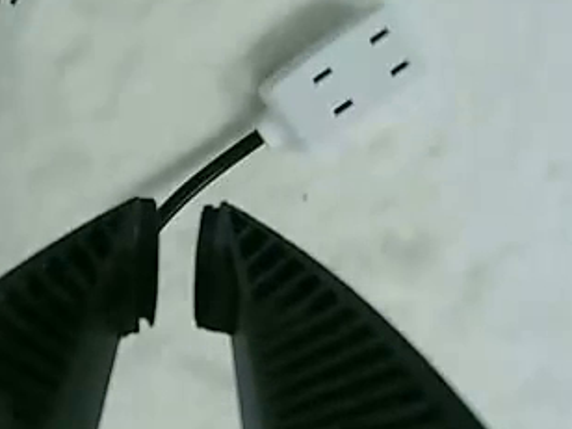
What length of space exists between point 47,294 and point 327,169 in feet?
0.604

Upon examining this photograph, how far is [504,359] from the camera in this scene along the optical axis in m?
0.303

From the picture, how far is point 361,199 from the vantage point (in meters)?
0.286

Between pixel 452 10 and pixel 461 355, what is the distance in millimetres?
118

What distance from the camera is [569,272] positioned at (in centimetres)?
30.4

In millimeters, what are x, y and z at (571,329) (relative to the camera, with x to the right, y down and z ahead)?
(98, 39, 307)

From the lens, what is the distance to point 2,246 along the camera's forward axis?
263 millimetres

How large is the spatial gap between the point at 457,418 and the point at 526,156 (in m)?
0.220

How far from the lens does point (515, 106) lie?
293 millimetres

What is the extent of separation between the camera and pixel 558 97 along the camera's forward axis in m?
0.295

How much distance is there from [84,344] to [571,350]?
0.244 m

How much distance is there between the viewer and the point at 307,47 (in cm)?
27.4

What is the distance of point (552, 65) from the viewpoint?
0.293 metres

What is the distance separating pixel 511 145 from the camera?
0.294 metres

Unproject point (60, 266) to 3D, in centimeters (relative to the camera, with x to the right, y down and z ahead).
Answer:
(-3.0, 0.7, 11.0)

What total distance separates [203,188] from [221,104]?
0.092ft

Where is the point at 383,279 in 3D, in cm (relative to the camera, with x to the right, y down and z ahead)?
(3.3, 2.2, 29.1)

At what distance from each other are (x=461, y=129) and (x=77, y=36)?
13.2 cm
